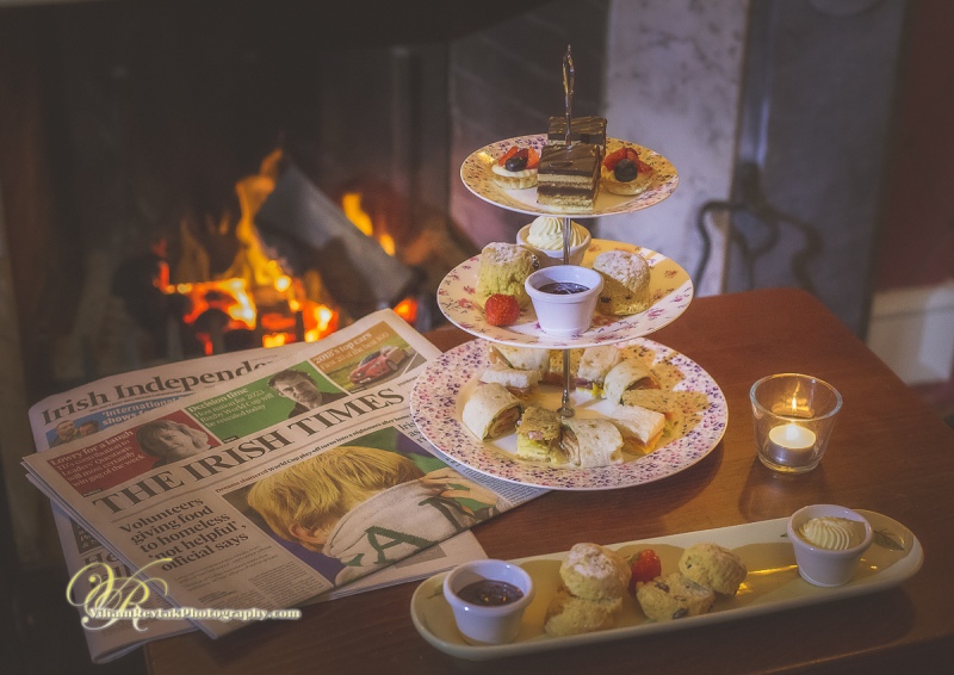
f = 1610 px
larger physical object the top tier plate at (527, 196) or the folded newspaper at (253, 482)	folded newspaper
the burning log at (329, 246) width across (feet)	0.3
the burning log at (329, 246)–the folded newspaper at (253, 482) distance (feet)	3.1
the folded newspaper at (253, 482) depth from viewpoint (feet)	4.4
